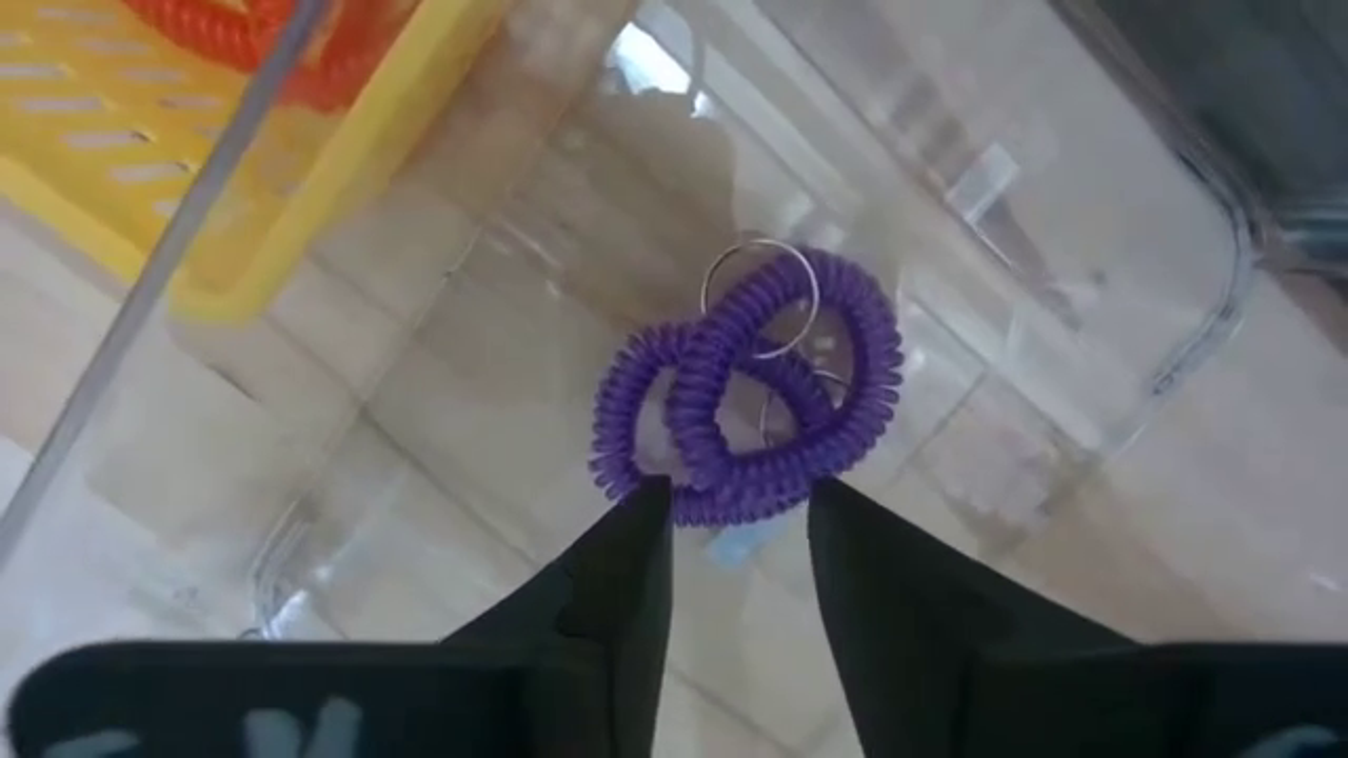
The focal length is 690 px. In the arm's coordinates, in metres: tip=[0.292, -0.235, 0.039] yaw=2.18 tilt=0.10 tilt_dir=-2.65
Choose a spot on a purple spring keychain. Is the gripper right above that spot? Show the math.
Purple spring keychain: pixel (746, 485)
Where the gripper would land: (731, 438)
Offset right in the picture ≈ 0.003 m
Offset up in the picture ≈ -0.009 m
Picture right, in the arm's axes = (cos(yaw), sin(yaw)) = (cos(2.18), sin(2.18)) = (-0.572, 0.820)
Picture up, in the arm's axes = (-sin(yaw), cos(yaw)) = (-0.820, -0.572)
Move = offset right × picture right + offset up × picture up = 0.003 × (-0.572, 0.820) + (-0.009) × (-0.820, -0.572) = (0.006, 0.008) m
Target = tip + move = (0.292, -0.235) + (0.006, 0.008) = (0.298, -0.227) m
Distance to move = √(0.006² + 0.008²) = 0.010 m
Lined up (within 0.02 m)? 0.010 < 0.02, so yes
